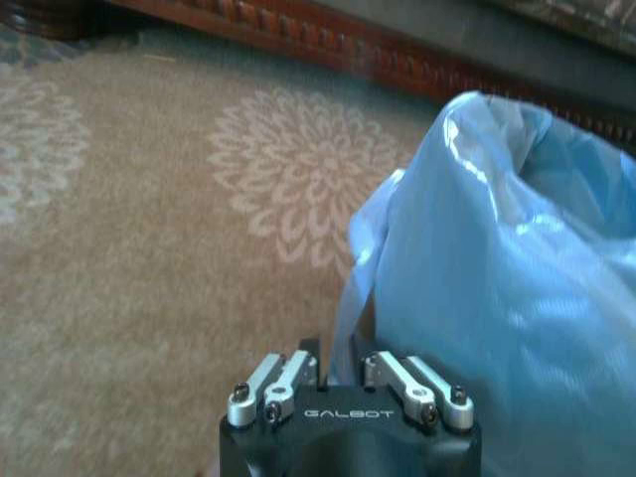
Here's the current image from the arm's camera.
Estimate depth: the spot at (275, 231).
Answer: 481 mm
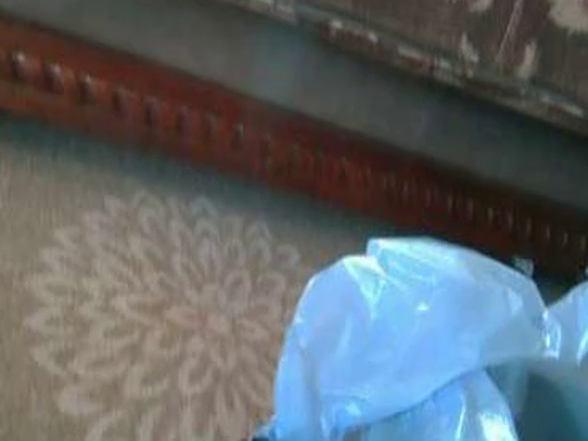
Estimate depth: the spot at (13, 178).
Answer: 658 mm
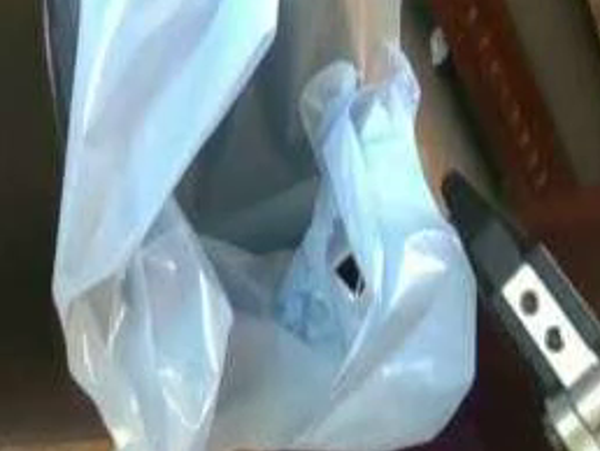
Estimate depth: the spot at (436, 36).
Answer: 1272 mm
